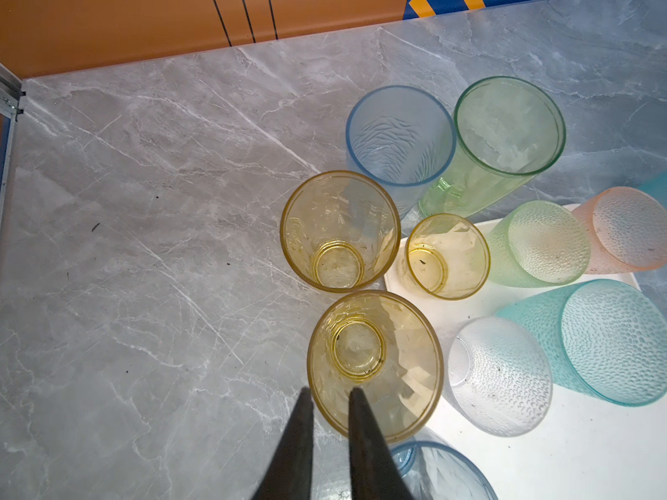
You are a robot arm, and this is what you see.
Prompt: For someone standing across from the camera and looking straight back at it, is the frosted teal tumbler at (598,328) to the right or left of the small yellow faceted tumbler at (446,259)?
Response: left

Prompt: If a laser pointer held at the frosted teal tumbler at (598,328) put its dot on the small yellow faceted tumbler at (446,259), in which direction across the image was it shining, left or right?
Response: left

